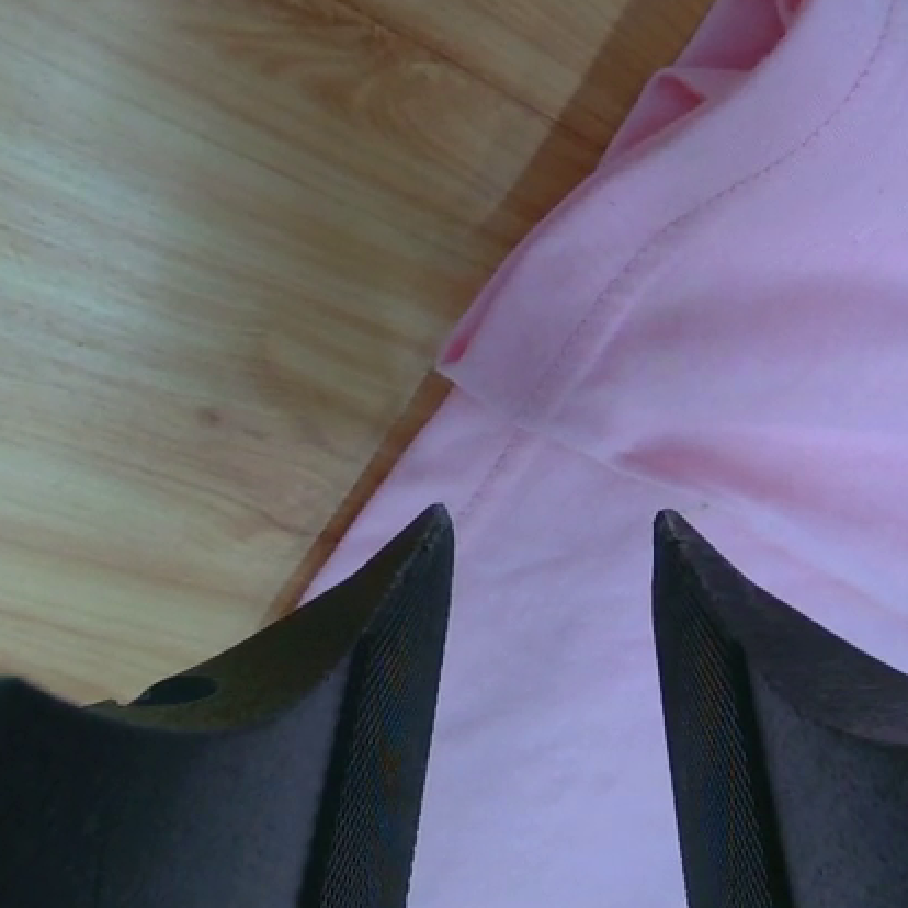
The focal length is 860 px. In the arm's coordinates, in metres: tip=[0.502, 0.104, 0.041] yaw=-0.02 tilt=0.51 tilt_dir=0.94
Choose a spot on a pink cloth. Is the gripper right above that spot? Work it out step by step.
Pink cloth: at (832, 321)
Where the gripper would land: (514, 469)
Offset right in the image ≈ 0.062 m
Offset up in the image ≈ 0.027 m
Image right, in the arm's axes = (cos(yaw), sin(yaw)) = (cos(-0.02), sin(-0.02)) = (1.000, -0.020)
Image up, in the arm's axes = (-sin(yaw), cos(yaw)) = (0.020, 1.000)
Move = offset right × image right + offset up × image up = 0.062 × (1.000, -0.020) + 0.027 × (0.020, 1.000) = (0.063, 0.026) m
Target = tip + move = (0.502, 0.104) + (0.063, 0.026) = (0.565, 0.130) m
Length of the move = √(0.063² + 0.026²) = 0.068 m
Lined up (within 0.02 m)? 0.068 ≥ 0.02, so no
